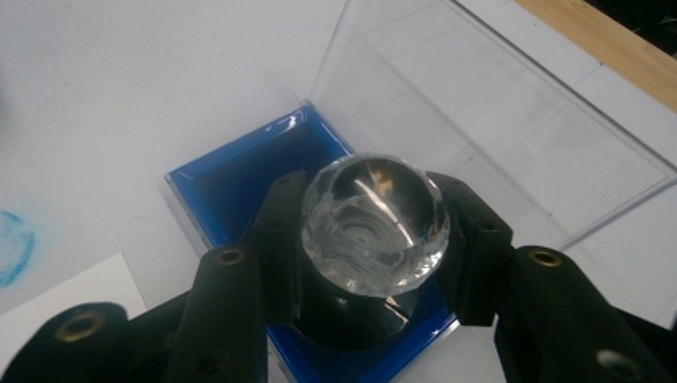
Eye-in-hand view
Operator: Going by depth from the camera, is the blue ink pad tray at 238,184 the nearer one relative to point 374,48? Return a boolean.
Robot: true
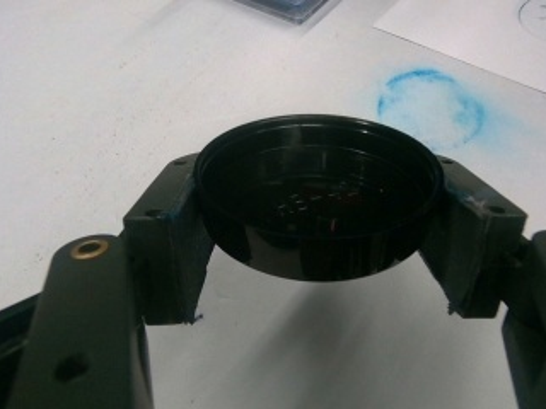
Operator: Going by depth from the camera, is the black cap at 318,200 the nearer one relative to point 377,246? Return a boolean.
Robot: false
